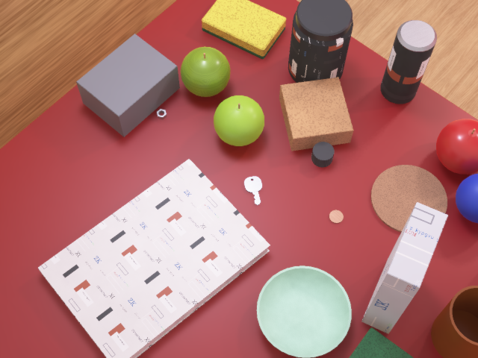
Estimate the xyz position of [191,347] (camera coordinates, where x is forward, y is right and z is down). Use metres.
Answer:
(0.915, -0.059, 0.210)

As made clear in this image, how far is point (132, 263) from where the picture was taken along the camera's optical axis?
94.4 cm

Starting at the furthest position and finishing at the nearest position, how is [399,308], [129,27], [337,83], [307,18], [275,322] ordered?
[129,27] → [337,83] → [307,18] → [275,322] → [399,308]

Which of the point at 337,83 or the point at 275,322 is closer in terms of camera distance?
the point at 275,322

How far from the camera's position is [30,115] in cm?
127.7

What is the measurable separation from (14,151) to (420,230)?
578mm

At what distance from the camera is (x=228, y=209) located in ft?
3.22

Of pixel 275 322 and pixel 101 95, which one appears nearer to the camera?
pixel 275 322

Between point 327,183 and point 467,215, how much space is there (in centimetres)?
19.1

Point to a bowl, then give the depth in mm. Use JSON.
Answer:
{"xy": [304, 312], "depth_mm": 933}

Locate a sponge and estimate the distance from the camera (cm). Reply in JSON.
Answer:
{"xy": [244, 25], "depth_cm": 111.7}

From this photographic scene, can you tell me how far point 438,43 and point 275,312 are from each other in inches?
54.17

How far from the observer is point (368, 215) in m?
1.00

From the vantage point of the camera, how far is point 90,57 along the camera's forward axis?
131.2 centimetres

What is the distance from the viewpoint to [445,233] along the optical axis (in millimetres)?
988

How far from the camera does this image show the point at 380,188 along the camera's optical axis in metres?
1.01

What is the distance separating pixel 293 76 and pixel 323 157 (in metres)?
0.15

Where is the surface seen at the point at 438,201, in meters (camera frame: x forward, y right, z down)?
(1.006, 0.273, 0.030)

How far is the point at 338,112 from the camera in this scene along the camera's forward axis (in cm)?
103.5
